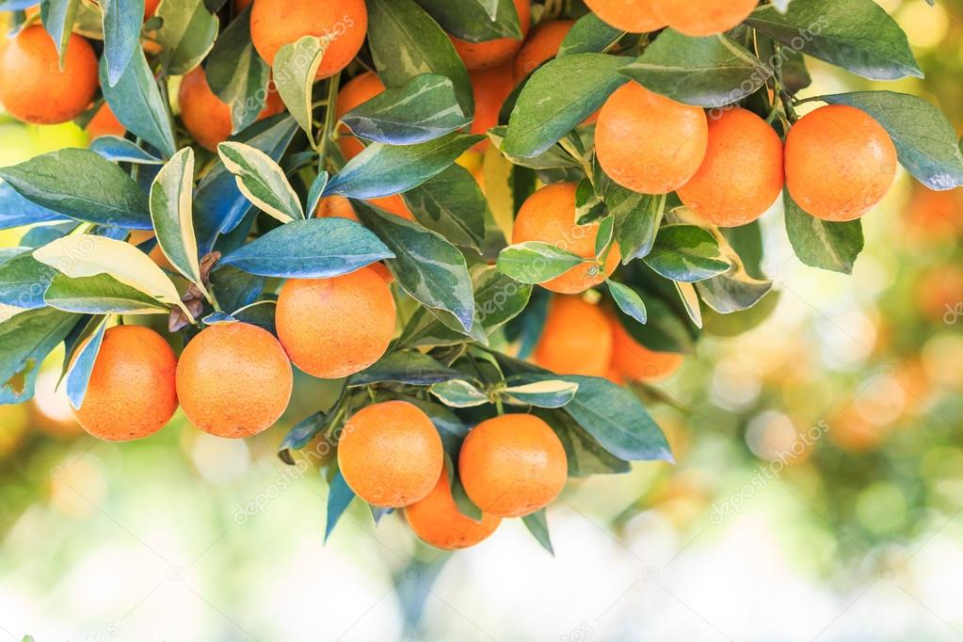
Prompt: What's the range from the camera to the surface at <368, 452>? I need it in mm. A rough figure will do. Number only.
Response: 596

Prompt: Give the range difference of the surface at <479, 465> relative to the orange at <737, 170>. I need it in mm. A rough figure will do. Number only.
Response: 104

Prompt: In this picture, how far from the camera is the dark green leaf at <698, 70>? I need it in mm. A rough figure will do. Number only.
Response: 487

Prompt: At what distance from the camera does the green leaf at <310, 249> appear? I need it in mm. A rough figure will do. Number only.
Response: 537

